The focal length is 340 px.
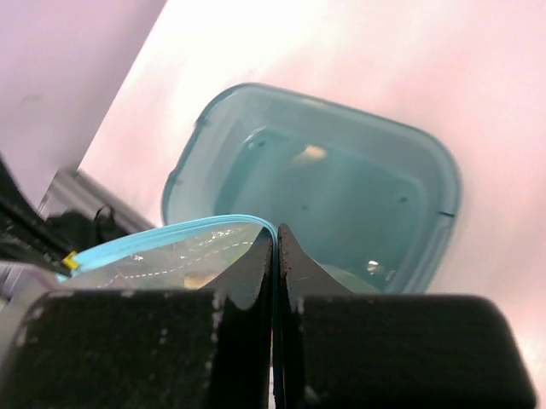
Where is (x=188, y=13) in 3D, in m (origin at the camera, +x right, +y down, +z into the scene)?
(-0.198, -0.436, 0.744)

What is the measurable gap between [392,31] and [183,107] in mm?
403

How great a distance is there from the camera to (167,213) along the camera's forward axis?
51.3 centimetres

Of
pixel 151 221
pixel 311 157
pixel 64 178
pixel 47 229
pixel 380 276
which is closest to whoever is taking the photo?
pixel 47 229

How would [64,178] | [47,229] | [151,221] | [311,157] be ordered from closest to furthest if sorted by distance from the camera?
[47,229]
[311,157]
[151,221]
[64,178]

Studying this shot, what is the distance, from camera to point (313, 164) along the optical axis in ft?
1.66

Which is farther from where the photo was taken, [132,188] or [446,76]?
[132,188]

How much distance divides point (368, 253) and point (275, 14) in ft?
1.58

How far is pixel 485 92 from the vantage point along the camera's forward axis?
1.401 feet

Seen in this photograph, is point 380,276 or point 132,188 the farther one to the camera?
point 132,188

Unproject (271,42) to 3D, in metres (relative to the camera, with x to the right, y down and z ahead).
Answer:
(-0.009, -0.304, 0.613)

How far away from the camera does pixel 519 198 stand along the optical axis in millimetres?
375

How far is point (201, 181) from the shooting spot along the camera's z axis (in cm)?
53.4

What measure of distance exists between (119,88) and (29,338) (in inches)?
34.71

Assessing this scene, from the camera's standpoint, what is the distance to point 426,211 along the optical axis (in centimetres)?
41.3

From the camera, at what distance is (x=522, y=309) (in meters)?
0.36

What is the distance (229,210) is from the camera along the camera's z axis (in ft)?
1.82

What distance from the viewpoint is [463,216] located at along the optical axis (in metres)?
0.40

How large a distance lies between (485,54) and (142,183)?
0.61 m

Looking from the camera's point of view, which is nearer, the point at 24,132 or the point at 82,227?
the point at 82,227

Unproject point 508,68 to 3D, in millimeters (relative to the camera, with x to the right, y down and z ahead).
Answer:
(298, -177, 423)

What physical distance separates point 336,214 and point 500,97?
255 mm

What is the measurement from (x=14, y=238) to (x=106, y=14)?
0.69 m
